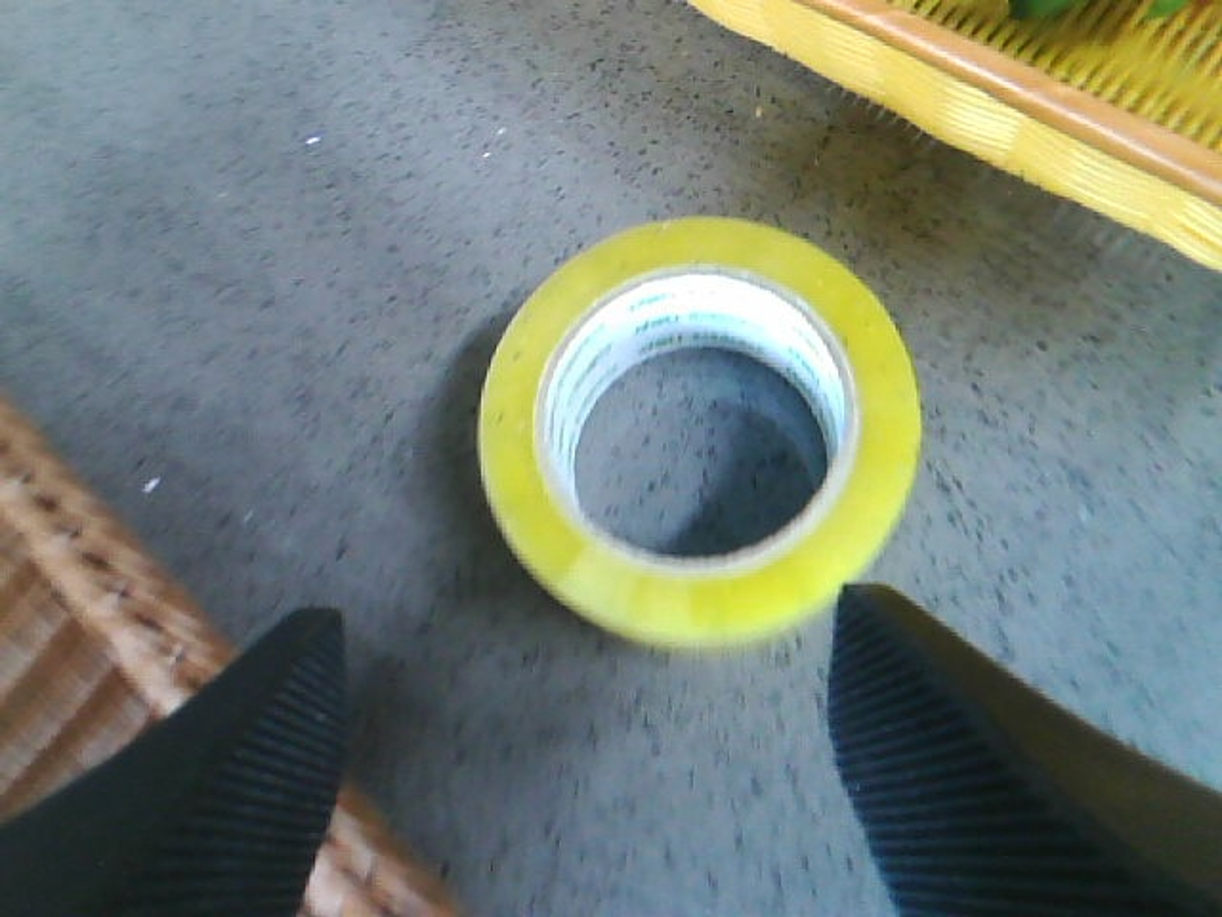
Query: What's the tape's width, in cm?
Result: I'd put it at 11.3 centimeters.
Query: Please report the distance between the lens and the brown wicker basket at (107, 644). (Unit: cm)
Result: 22.3 centimeters from the camera.
